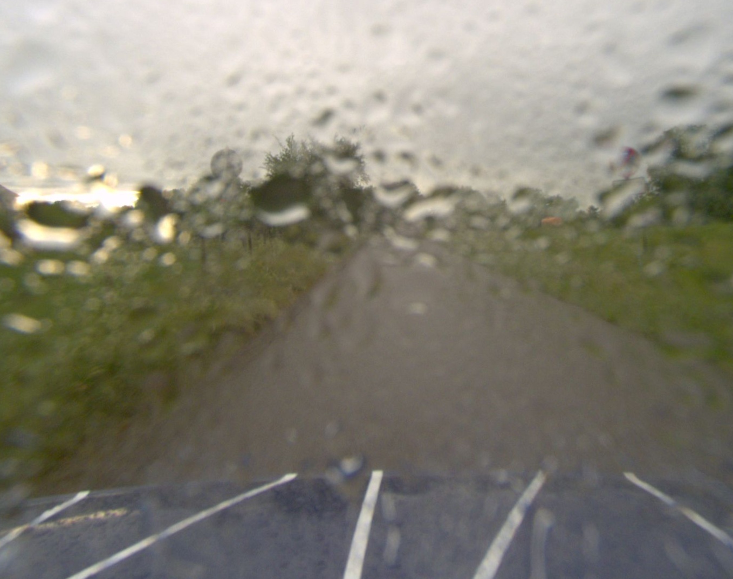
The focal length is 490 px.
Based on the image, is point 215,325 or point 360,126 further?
point 360,126

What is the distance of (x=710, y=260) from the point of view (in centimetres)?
899

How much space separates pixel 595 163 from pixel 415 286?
17.4 ft

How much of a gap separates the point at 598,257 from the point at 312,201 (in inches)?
615

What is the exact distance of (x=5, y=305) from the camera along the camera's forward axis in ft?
32.9

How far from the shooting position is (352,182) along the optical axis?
3285 centimetres

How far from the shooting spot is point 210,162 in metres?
8.71

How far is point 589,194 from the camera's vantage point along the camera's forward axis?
9.20m

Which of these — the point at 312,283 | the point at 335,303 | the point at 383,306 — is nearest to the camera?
the point at 383,306

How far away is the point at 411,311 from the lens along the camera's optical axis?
9.22m

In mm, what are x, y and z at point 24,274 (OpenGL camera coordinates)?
(-11656, 569, -17153)

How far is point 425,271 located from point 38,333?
11975 millimetres

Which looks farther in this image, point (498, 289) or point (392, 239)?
point (392, 239)

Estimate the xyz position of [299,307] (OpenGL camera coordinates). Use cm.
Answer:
(-139, -34, -1042)

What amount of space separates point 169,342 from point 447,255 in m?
18.8

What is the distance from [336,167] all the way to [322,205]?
184 inches

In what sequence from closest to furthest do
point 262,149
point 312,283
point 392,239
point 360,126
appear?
point 312,283 → point 262,149 → point 360,126 → point 392,239

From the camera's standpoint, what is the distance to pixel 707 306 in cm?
650

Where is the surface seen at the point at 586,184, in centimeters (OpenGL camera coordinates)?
(425, 203, -919)

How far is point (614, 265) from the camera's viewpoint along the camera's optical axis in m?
11.7

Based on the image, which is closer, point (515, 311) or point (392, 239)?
point (515, 311)

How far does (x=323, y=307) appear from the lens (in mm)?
10063

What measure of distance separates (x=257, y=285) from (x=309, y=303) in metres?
1.19
